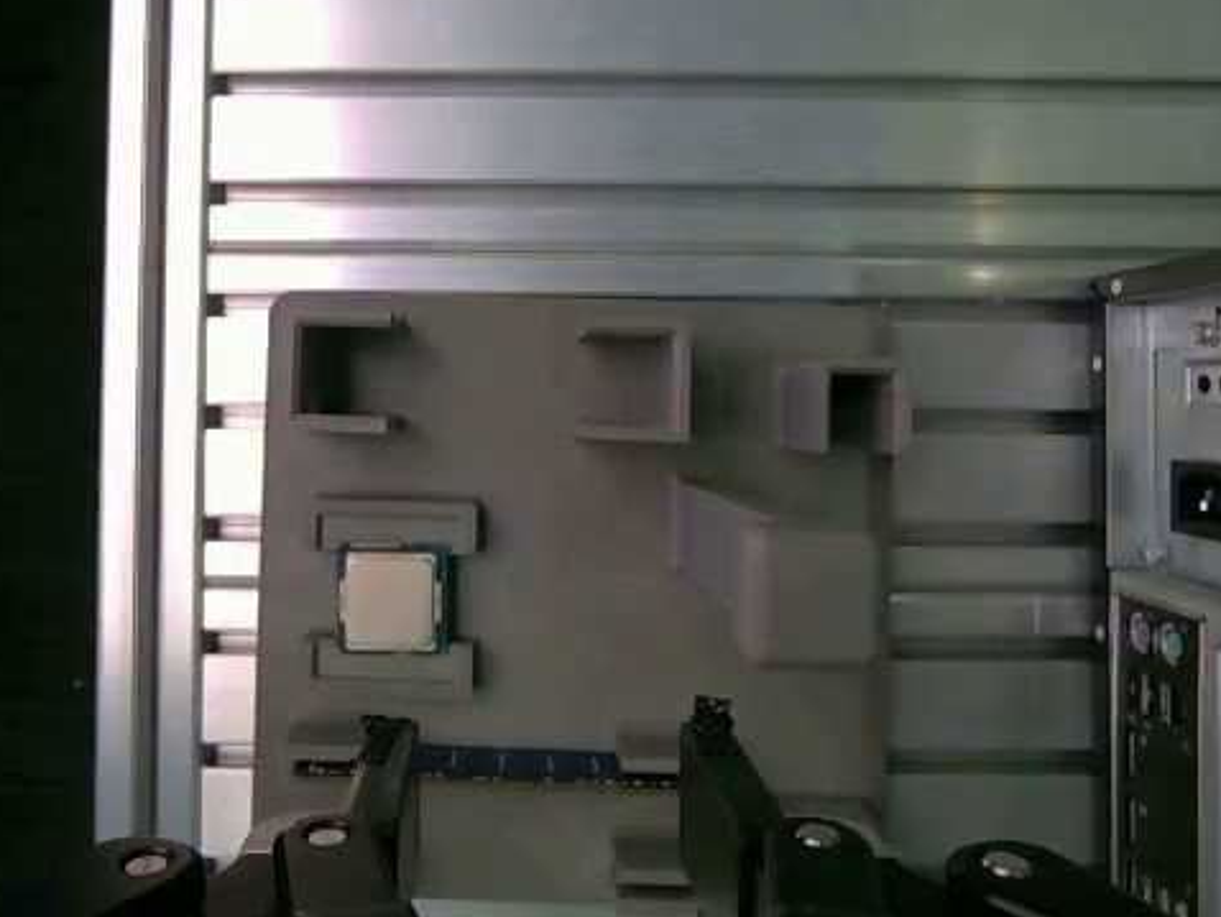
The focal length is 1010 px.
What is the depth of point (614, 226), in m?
0.361
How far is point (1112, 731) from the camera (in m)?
0.341
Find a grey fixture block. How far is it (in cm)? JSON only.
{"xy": [831, 399], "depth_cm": 34.5}
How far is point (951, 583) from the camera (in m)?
0.354
